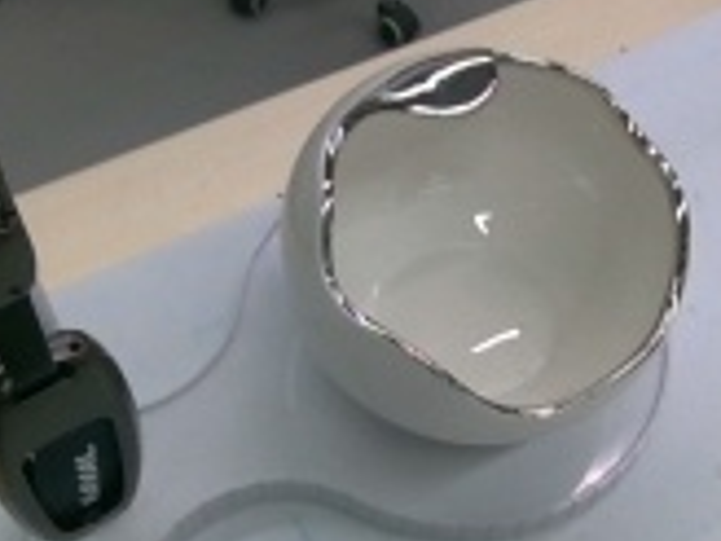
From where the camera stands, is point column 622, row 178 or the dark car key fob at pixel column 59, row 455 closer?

The dark car key fob at pixel column 59, row 455

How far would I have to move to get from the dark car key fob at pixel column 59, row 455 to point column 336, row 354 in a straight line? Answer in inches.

Approx. 3.6 in

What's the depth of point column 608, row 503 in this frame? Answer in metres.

Approx. 0.351 m

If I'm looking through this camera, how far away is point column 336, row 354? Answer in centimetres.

Approx. 30.4 cm

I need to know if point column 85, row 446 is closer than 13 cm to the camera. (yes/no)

No

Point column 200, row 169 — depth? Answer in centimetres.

Approx. 45.9 cm

